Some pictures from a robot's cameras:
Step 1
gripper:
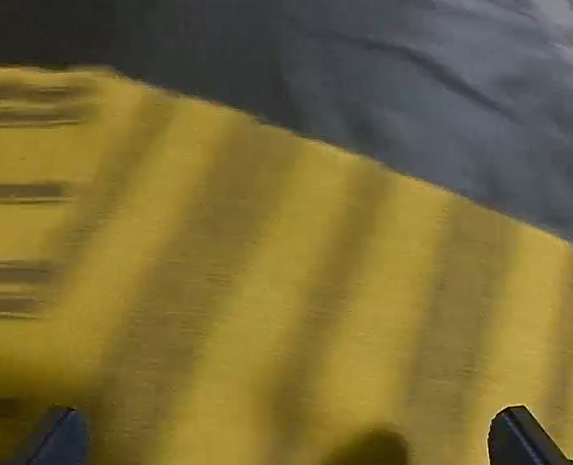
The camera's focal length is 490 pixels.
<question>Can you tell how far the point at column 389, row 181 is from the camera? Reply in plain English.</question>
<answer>The distance between the lens and the point at column 389, row 181 is 19.4 centimetres.</answer>
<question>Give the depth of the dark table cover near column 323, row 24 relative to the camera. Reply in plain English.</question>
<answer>The camera sees the dark table cover near column 323, row 24 at a depth of 24.9 centimetres.</answer>
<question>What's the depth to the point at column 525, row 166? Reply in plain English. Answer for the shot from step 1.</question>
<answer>The point at column 525, row 166 has a depth from the camera of 21.4 centimetres.</answer>
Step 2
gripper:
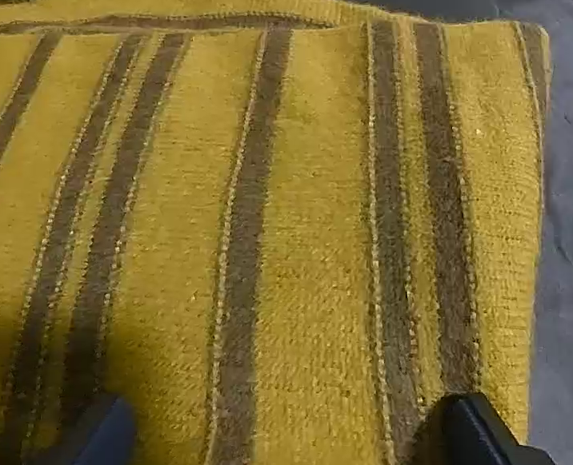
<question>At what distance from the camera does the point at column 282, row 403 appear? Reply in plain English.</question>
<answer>Relative to the camera, the point at column 282, row 403 sits at a depth of 10.5 centimetres.</answer>
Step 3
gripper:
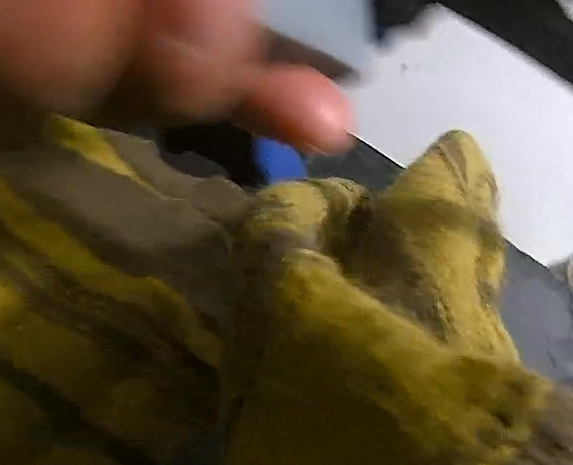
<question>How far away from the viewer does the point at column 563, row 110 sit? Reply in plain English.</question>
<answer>The depth of the point at column 563, row 110 is 133.6 centimetres.</answer>
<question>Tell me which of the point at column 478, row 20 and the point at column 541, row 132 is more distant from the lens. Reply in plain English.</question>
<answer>As for the point at column 478, row 20 and the point at column 541, row 132, the farther away is the point at column 541, row 132.</answer>
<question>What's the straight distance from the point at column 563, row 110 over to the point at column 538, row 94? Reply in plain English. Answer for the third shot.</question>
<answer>Going straight from the point at column 563, row 110 to the point at column 538, row 94 covers 9.9 centimetres.</answer>
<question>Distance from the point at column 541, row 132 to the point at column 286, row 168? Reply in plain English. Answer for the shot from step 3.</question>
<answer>The point at column 286, row 168 and the point at column 541, row 132 are 149.7 centimetres apart.</answer>
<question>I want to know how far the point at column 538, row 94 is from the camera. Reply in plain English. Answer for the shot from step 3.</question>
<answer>Looking through the camera, the point at column 538, row 94 is about 134.4 centimetres away.</answer>
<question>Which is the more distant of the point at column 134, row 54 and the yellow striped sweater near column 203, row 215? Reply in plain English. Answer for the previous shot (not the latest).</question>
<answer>Of the point at column 134, row 54 and the yellow striped sweater near column 203, row 215, the one farther from the camera is the point at column 134, row 54.</answer>
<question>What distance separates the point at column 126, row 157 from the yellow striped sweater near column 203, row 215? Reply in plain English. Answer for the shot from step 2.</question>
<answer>distance from the point at column 126, row 157 to the yellow striped sweater near column 203, row 215 is roughly 3.5 centimetres</answer>
